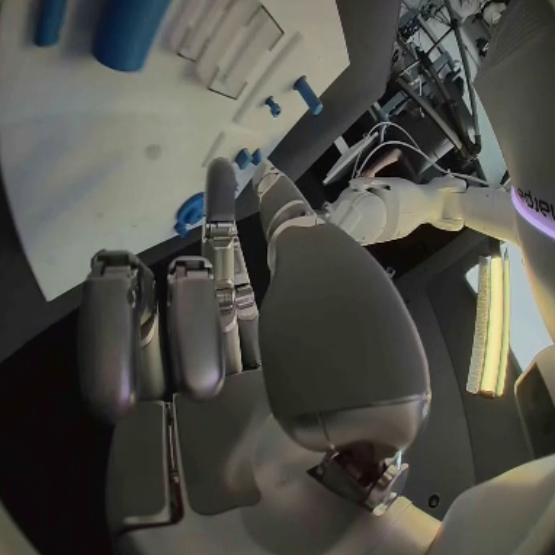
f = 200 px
- which is nearer, the point at <314, 105> or the point at <161, 205>
- I'd say the point at <314, 105>.
- Estimate how far the point at <247, 143> lies from the point at <161, 151> in the physical scene. Measure in centimetres.
- My estimate is 13.5 cm.
- how far away is the point at <353, 193> from the camera in this shot
Measure in centimetres.
- I'd estimate 33.6 cm.
- Guess how far the point at <424, 237> is from the lens. Measure in centimetres.
- Around 270.8 cm.
